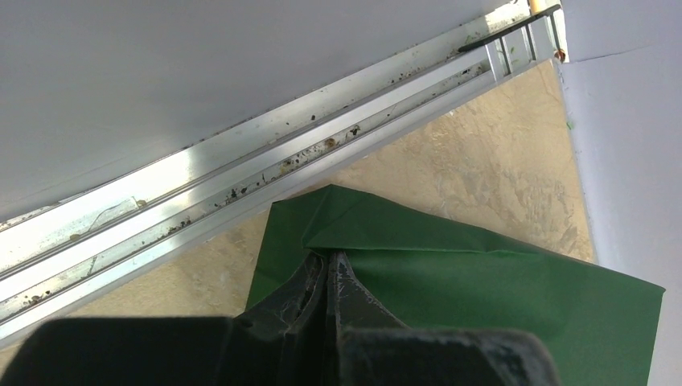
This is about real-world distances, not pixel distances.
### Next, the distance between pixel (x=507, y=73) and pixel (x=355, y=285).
246 millimetres

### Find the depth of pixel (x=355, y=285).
98 millimetres

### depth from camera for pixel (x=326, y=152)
228 millimetres

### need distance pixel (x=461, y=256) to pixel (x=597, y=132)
211 millimetres

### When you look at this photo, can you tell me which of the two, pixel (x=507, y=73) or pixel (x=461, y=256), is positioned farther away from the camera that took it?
Pixel (x=507, y=73)

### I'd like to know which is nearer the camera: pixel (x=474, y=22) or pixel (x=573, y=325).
Pixel (x=573, y=325)

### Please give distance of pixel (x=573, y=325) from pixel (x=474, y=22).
234 millimetres

